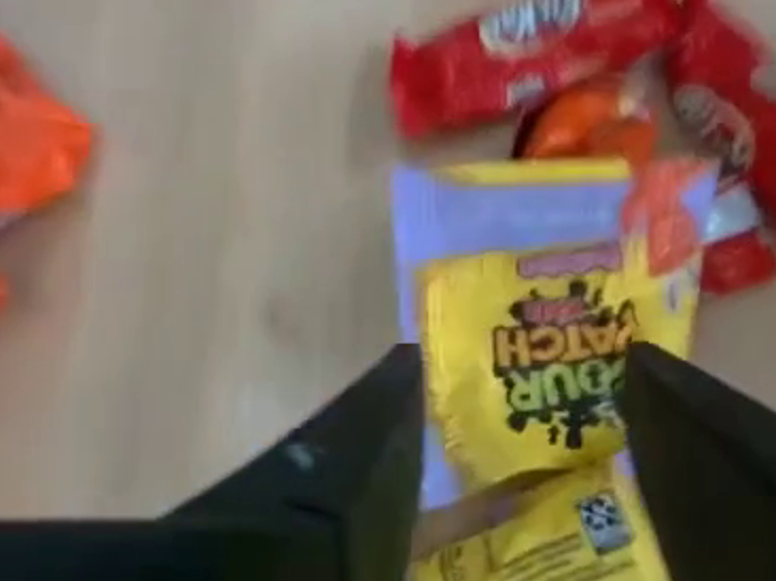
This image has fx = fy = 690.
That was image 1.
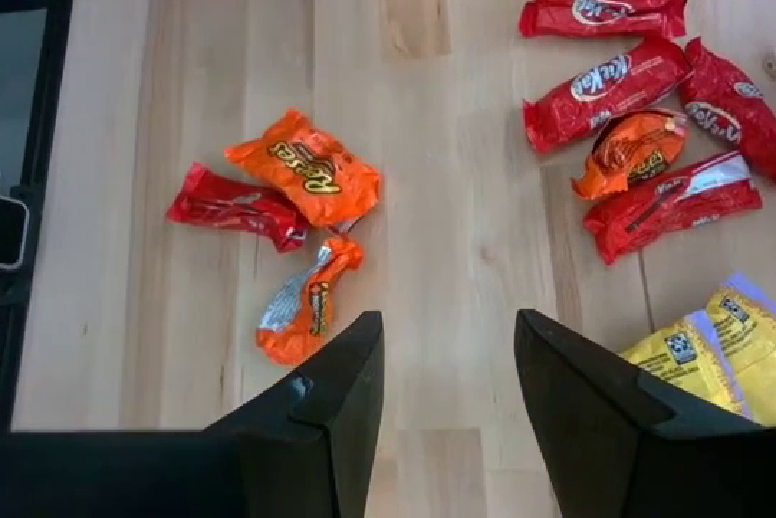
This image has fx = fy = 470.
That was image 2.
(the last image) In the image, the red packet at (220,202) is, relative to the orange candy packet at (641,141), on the left.
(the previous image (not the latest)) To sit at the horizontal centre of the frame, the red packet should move left.
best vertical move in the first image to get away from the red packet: down
